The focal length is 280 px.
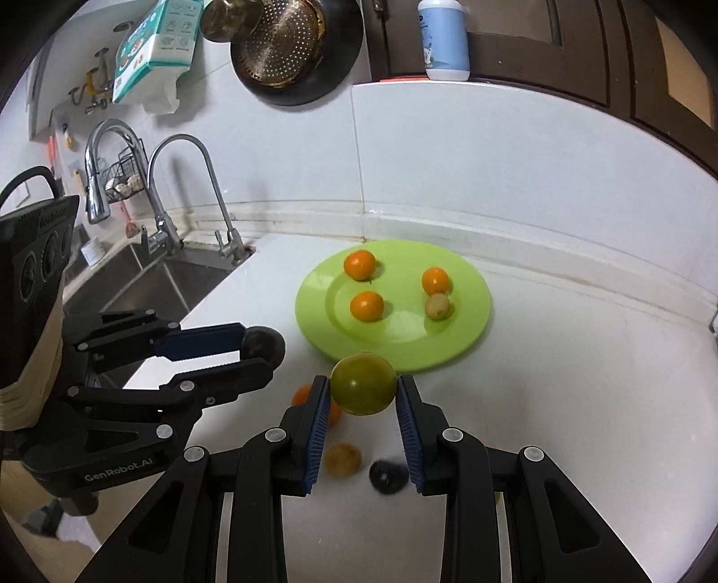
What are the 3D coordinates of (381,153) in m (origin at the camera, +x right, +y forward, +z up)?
(0.026, 0.340, 0.214)

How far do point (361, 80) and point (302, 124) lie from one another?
0.368 ft

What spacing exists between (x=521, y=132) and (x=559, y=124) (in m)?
0.05

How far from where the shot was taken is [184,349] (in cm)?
13.8

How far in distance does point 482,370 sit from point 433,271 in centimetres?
12.2

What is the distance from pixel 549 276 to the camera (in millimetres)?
327

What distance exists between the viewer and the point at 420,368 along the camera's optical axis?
0.744 ft

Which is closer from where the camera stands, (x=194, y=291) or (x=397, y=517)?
(x=397, y=517)

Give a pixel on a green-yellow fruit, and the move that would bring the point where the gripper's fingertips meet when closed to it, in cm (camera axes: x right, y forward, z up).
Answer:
[363,383], offset (-0.1, -1.9, 0.6)

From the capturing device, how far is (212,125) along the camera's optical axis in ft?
1.28

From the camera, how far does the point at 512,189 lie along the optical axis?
0.29m

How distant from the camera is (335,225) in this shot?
0.44 metres

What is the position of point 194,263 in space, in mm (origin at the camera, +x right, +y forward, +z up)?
(-351, 497, 95)

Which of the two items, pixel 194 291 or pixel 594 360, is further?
pixel 194 291

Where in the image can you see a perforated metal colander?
(281, 43)

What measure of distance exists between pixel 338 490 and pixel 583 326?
31.7cm

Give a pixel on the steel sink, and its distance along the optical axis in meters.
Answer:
(148, 282), 0.488 meters

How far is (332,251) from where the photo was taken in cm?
41.9

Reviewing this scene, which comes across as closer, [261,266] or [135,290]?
[261,266]

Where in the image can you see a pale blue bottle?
(444, 38)

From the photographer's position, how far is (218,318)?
1.083 feet
